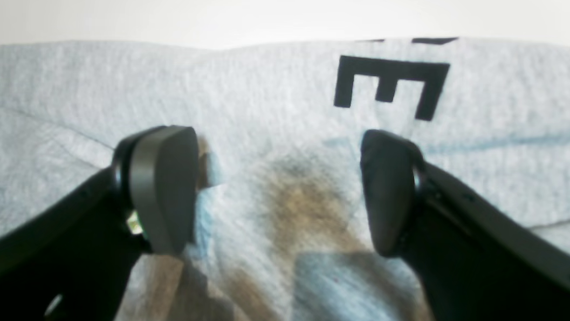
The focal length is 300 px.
* **pixel (155, 196) depth value:** 3 inches
* **farther from camera (pixel (385, 305) vs pixel (256, 116)):** pixel (256, 116)
* **pixel (186, 199) camera range:** 4 inches
